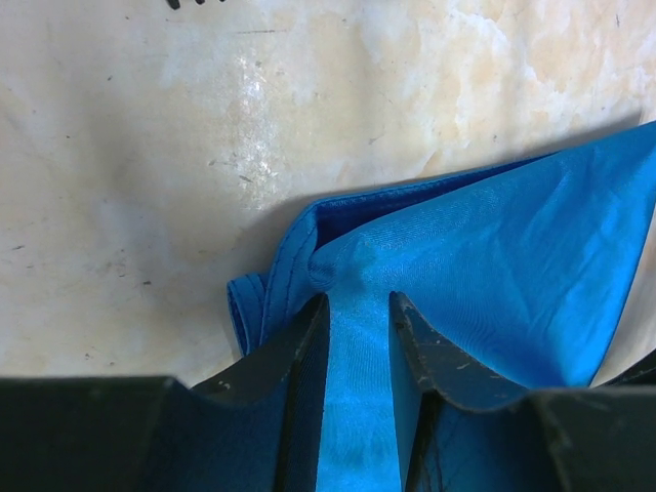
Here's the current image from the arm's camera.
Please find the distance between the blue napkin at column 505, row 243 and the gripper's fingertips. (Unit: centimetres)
approximately 8.9 cm
